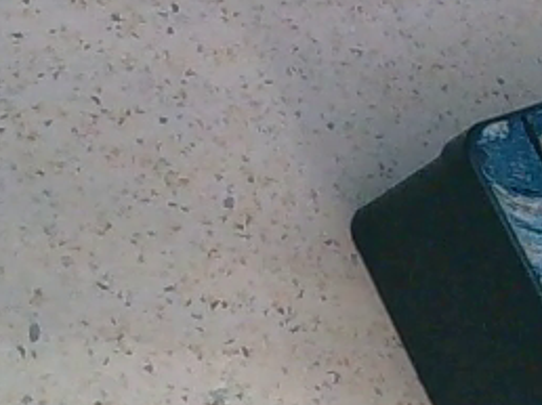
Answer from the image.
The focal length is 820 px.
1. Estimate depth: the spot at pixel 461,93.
0.384 m
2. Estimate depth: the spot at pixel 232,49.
0.331 m
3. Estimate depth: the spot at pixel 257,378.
0.282 m
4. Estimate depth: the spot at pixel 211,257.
0.291 m
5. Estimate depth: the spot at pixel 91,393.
0.254 m
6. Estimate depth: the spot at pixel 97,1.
0.309 m
